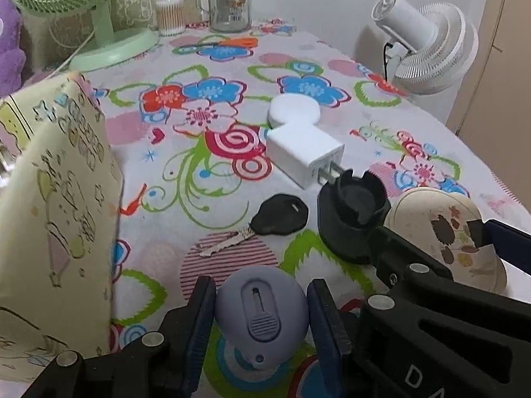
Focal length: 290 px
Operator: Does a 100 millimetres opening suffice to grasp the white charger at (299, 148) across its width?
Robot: yes
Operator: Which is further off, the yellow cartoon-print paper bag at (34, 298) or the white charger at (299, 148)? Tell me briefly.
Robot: The white charger sits farther back.
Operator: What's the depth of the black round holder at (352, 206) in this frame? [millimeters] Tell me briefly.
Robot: Close to 183 millimetres.
